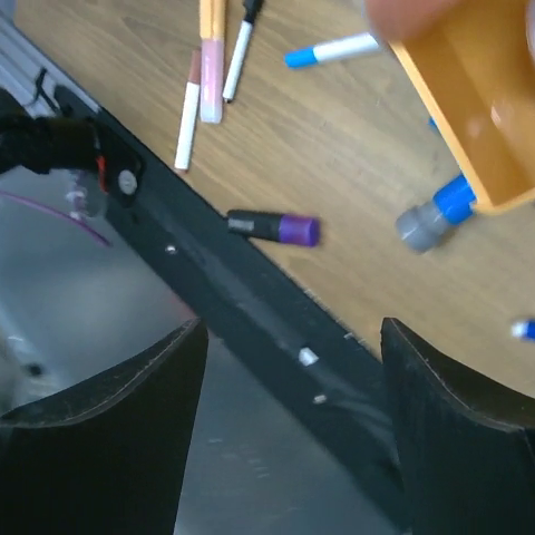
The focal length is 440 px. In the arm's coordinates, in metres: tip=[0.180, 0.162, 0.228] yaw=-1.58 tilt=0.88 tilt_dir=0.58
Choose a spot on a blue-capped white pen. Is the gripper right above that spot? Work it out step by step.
Blue-capped white pen: at (532, 329)
Where the gripper would land: (462, 253)
Offset right in the image ~ 0.051 m
Offset up in the image ~ -0.048 m
Image right, in the arm's axes = (cos(yaw), sin(yaw)) = (cos(-1.58), sin(-1.58)) = (-0.009, -1.000)
Image up, in the arm's axes = (-sin(yaw), cos(yaw)) = (1.000, -0.009)
Move = offset right * image right + offset up * image up = 0.051 * (-0.009, -1.000) + (-0.048) * (1.000, -0.009) = (-0.048, -0.051) m
Target = tip + move = (0.180, 0.162) + (-0.048, -0.051) = (0.132, 0.111) m
Distance to move = sqrt((-0.048)**2 + (-0.051)**2) = 0.070 m
Lined up (within 0.02 m)? 0.070 >= 0.02, so no
